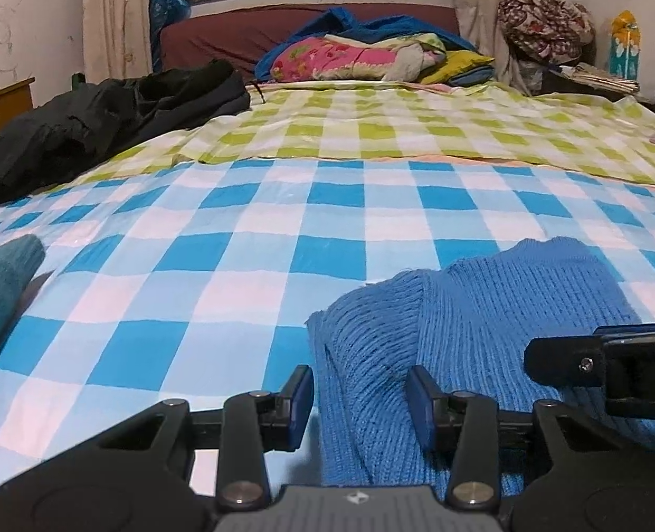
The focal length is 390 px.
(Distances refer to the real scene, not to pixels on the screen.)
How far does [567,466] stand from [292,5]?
214.3 cm

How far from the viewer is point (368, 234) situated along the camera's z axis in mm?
325

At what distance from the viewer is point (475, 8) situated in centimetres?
158.6

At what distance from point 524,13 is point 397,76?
0.786 meters

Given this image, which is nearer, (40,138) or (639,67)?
(40,138)

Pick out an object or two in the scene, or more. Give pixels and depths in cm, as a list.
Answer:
- black jacket [89, 129]: 53.7 cm
- folded blue knit sweater [501, 309]: 18.9 cm

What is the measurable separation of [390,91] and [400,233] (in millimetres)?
769

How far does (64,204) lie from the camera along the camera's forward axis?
0.454 metres

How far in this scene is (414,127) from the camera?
598 mm

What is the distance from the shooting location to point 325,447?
0.445 ft

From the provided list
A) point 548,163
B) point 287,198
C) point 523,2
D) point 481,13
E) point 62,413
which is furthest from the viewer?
point 481,13

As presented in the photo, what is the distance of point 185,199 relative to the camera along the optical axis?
0.402 metres

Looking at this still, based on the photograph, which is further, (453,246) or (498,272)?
(453,246)

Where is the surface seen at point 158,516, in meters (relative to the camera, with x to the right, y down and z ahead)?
(-0.028, 0.039, 0.049)

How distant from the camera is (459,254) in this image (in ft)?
0.976

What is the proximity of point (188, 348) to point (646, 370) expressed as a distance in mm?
216

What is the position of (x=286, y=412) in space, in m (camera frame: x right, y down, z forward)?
(-0.012, 0.040, 0.104)

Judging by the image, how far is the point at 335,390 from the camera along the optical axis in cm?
15.3
